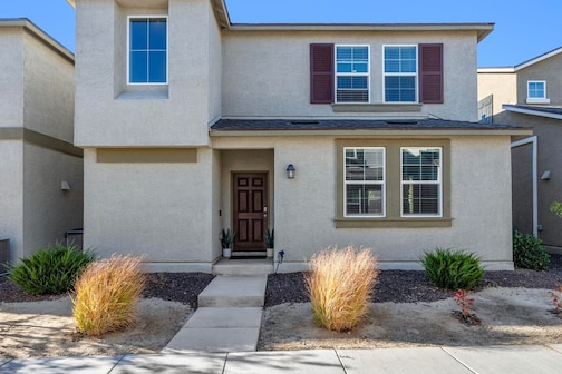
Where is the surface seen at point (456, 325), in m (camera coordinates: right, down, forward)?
(2.69, 2.13, 6.01)

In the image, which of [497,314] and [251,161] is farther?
[251,161]

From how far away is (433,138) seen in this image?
9.74 metres

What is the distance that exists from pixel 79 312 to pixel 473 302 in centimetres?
648

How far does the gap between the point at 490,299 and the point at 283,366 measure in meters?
4.73

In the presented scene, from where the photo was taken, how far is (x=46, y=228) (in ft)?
35.8

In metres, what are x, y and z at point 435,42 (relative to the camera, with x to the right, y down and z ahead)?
(4.49, -4.20, 11.57)

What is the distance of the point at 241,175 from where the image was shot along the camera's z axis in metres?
11.3

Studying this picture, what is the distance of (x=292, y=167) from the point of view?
31.2 ft

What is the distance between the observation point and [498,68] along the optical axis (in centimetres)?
1779

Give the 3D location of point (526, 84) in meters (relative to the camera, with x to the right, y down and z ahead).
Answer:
(10.26, -4.30, 16.64)

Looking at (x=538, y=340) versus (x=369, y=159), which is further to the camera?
(x=369, y=159)

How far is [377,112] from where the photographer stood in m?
11.4

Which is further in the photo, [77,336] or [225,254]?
[225,254]

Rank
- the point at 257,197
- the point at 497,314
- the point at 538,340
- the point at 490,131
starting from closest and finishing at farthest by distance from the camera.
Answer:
the point at 538,340
the point at 497,314
the point at 490,131
the point at 257,197

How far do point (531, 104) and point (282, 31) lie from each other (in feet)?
37.4

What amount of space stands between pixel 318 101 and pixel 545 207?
8.03m

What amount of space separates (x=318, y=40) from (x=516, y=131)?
5805mm

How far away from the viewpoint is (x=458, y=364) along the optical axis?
4.63 m

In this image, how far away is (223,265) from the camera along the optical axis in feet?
31.2

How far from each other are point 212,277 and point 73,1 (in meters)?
7.52

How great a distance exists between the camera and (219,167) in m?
10.6

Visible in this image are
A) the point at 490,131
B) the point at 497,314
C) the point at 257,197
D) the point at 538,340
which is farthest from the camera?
the point at 257,197
